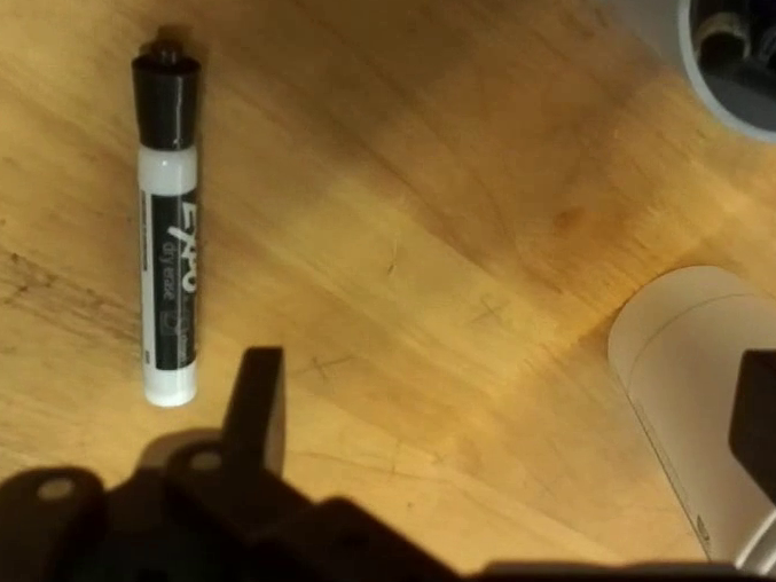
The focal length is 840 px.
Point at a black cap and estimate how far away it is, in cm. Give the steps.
Position in the image: (164, 70)
Opposite edges: (166, 40), (166, 150)
Apparent size = 150 − 40 = 110 px
Real size ≈ 2.9 cm
Distance from the camera = focal length × real size / apparent size = 840 × 2.9 / 110 = 22.1 cm
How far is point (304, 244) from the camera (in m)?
0.279
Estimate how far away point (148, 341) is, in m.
0.269
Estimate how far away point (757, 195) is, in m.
0.304
